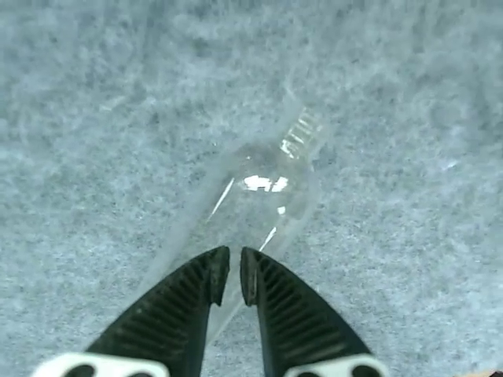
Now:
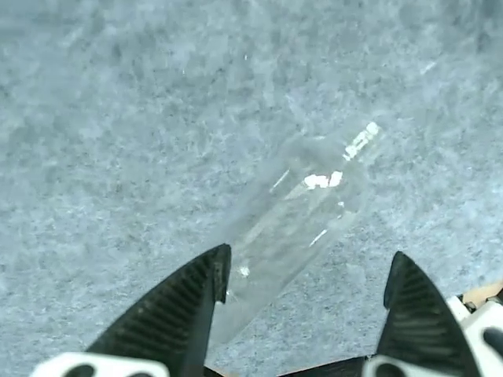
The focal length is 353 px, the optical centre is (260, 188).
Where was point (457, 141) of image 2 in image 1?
[468, 238]
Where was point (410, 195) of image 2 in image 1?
[414, 283]
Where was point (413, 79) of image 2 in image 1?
[433, 180]
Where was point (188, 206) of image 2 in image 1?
hidden
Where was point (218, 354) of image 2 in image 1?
out of view
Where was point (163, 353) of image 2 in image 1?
on the gripper
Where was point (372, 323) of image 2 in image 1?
out of view
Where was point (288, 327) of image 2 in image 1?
out of view
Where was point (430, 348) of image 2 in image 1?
on the gripper
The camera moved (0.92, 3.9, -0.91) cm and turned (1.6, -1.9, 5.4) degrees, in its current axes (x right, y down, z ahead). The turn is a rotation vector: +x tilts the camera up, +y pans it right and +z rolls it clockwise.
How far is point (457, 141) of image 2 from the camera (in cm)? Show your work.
Same point in image 1: (468, 238)
Lens distortion: small
With the camera's turn undone = (468, 238) rotated by (-1.6, 1.9, -5.4) degrees = (489, 228)
Disparity in y = 228 - 141 = 87 px
Pixels from centre = 228 - 188 = 40 px
Depth = (focal length · move down - pixels from centre · move ahead) / disparity = (353 · 3.9 - 40 · (-0.91)) / 87 = (1376.7 - (-36.4)) / 87 = 1413.1 / 87 = 16.2 cm
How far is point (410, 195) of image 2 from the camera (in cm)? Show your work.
Same point in image 1: (414, 283)
Lens distortion: small
With the camera's turn undone = (414, 283) rotated by (-1.6, 1.9, -5.4) degrees = (438, 279)
Disparity in y = 279 - 195 = 84 px
Pixels from centre = 279 - 188 = 91 px
Depth = (focal length · move down - pixels from centre · move ahead) / disparity = (353 · 3.9 - 91 · (-0.91)) / 84 = (1376.7 - (-82.81)) / 84 = 1459.51 / 84 = 17.4 cm
